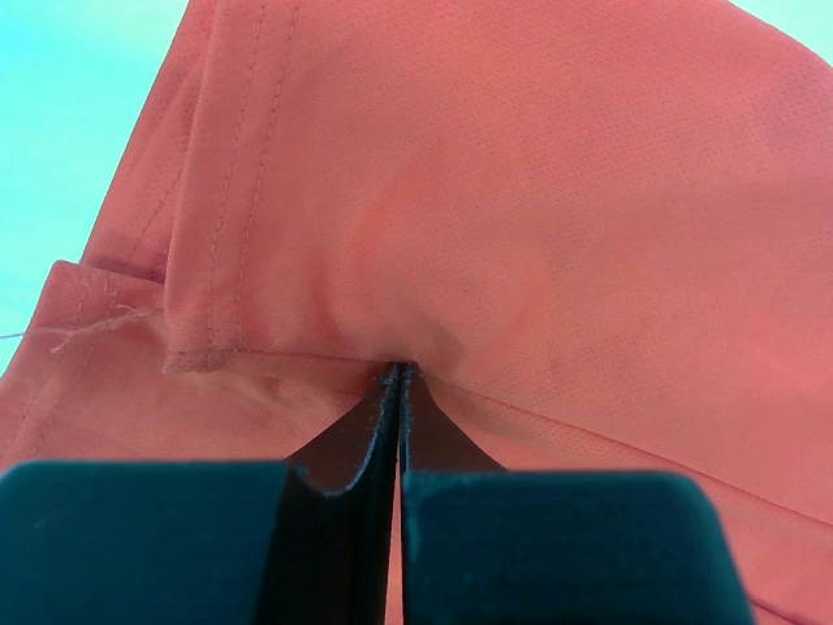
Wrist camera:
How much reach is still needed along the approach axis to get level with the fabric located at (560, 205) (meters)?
0.032
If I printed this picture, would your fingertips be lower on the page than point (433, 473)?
no
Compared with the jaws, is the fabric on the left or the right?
right
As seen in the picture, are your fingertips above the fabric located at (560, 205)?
no
